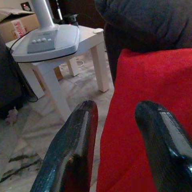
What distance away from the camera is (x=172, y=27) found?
0.872ft

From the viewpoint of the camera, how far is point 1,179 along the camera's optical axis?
0.666m

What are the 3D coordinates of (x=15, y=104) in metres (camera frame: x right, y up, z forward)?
(-0.432, -0.048, 0.899)

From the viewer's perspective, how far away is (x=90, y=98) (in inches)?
35.58

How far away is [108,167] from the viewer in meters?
0.314

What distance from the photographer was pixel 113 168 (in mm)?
301

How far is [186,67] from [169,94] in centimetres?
4.5

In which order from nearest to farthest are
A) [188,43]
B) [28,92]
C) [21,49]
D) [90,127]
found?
[90,127] → [188,43] → [21,49] → [28,92]

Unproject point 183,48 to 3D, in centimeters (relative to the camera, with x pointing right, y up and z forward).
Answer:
(15.5, 8.5, 27.6)

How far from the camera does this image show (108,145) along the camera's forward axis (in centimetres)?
31.6

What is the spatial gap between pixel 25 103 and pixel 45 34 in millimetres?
484

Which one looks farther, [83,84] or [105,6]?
[83,84]

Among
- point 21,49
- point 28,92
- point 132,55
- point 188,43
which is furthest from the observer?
point 28,92

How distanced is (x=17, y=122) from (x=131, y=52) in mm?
738

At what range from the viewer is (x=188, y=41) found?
0.270m

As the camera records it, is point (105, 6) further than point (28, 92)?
No

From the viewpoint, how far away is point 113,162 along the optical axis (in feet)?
0.989

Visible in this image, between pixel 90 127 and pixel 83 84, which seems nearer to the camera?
pixel 90 127

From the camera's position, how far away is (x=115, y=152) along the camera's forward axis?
300mm

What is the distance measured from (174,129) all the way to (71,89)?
0.934m

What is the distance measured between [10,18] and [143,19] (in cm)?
77.0

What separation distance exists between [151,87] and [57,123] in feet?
2.111

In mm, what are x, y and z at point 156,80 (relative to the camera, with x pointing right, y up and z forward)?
(94, 24, 245)
